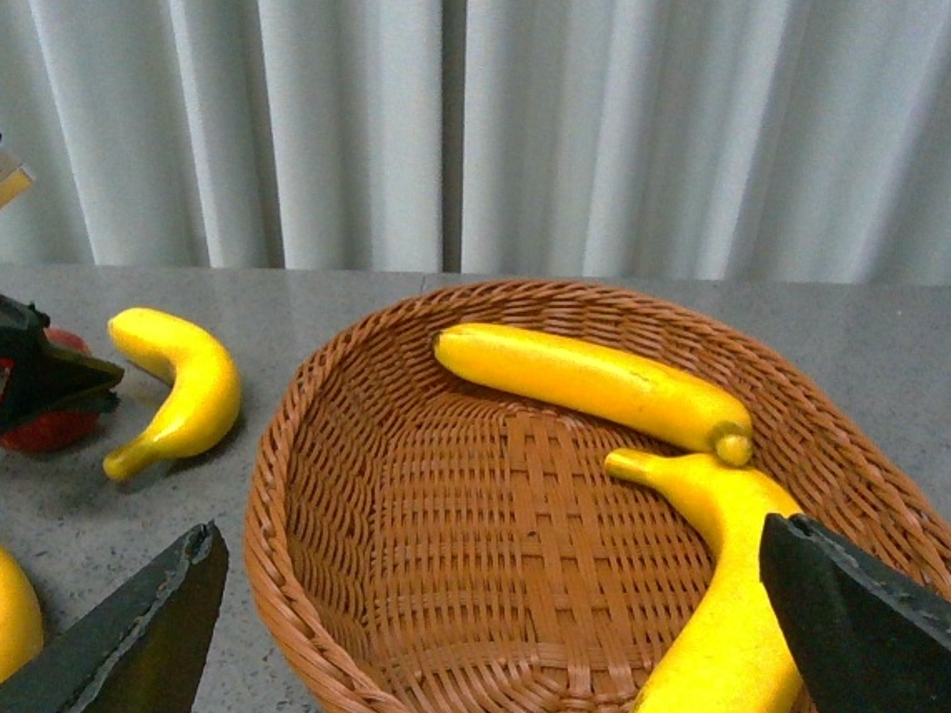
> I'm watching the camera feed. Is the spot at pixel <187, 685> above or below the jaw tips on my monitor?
below
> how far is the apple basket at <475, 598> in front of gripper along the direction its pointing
121 millimetres
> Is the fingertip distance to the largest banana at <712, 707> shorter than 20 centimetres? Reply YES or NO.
YES
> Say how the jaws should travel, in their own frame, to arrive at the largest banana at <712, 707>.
right 77 millimetres, then down 107 millimetres, then forward 43 millimetres
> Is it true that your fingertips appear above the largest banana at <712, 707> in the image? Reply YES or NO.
YES
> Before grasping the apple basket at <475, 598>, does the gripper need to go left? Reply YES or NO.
NO
